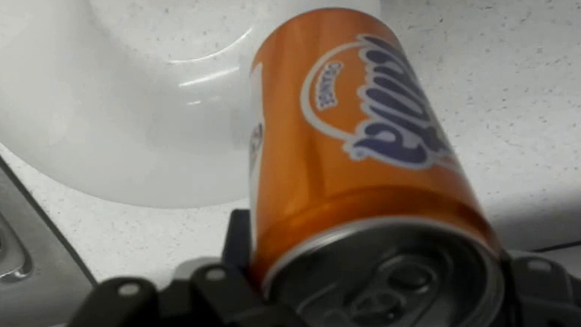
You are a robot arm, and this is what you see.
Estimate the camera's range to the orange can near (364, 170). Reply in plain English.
The depth of the orange can near (364, 170) is 12.6 centimeters.
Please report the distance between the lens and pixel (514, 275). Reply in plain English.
The range from the camera to pixel (514, 275) is 12.3 centimeters.
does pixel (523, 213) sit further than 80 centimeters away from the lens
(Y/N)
N.
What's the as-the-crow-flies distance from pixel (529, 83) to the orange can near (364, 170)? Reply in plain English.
The distance separating pixel (529, 83) and the orange can near (364, 170) is roughly 31.3 centimeters.
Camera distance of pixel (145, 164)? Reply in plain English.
The estimated depth of pixel (145, 164) from the camera is 32.9 centimeters.
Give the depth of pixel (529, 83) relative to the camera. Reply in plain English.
Along the camera's viewing axis, pixel (529, 83) is 39.6 centimeters out.
